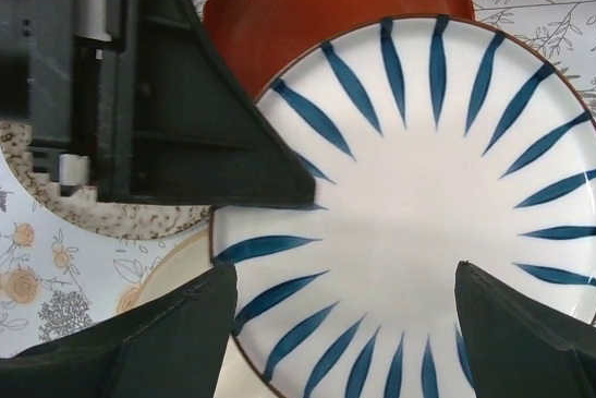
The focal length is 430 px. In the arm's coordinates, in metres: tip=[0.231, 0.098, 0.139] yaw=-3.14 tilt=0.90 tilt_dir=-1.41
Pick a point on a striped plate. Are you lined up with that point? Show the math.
Striped plate: at (451, 151)
Where the gripper would land if lowered straight down: (370, 259)
Offset right in the picture: about 0.038 m
Offset up in the picture: about 0.053 m
Picture right, in the arm's axes = (cos(yaw), sin(yaw)) = (cos(-3.14), sin(-3.14)) = (-1.000, -0.002)
Picture up, in the arm's axes = (-sin(yaw), cos(yaw)) = (0.002, -1.000)
Move = offset right * picture right + offset up * picture up = 0.038 * (-1.000, -0.002) + 0.053 * (0.002, -1.000) = (-0.038, -0.053) m
New position = tip + move = (0.231, 0.098) + (-0.038, -0.053) = (0.193, 0.045) m
Distance to move = sqrt((-0.038)^2 + (-0.053)^2) = 0.065 m
Lined up (within 0.02 m)? 0.065 >= 0.02, so no
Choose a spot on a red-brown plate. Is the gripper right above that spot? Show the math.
Red-brown plate: at (277, 3)
Where the gripper would land if lowered straight down: (370, 259)
Offset right in the picture: about -0.072 m
Offset up in the picture: about 0.162 m
Picture right, in the arm's axes = (cos(yaw), sin(yaw)) = (cos(-3.14), sin(-3.14)) = (-1.000, -0.002)
Picture up, in the arm's axes = (-sin(yaw), cos(yaw)) = (0.002, -1.000)
Move = offset right * picture right + offset up * picture up = -0.072 * (-1.000, -0.002) + 0.162 * (0.002, -1.000) = (0.072, -0.162) m
New position = tip + move = (0.231, 0.098) + (0.072, -0.162) = (0.303, -0.064) m
Distance to move = sqrt(0.072^2 + (-0.162)^2) = 0.177 m
Lined up (within 0.02 m)? 0.177 >= 0.02, so no
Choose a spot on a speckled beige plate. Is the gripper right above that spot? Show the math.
Speckled beige plate: at (114, 219)
Where the gripper would land if lowered straight down: (370, 259)
Offset right in the picture: about -0.194 m
Offset up in the picture: about 0.019 m
Picture right, in the arm's axes = (cos(yaw), sin(yaw)) = (cos(-3.14), sin(-3.14)) = (-1.000, -0.002)
Picture up, in the arm's axes = (-sin(yaw), cos(yaw)) = (0.002, -1.000)
Move = offset right * picture right + offset up * picture up = -0.194 * (-1.000, -0.002) + 0.019 * (0.002, -1.000) = (0.194, -0.019) m
New position = tip + move = (0.231, 0.098) + (0.194, -0.019) = (0.425, 0.079) m
Distance to move = sqrt(0.194^2 + (-0.019)^2) = 0.195 m
Lined up (within 0.02 m)? 0.195 >= 0.02, so no
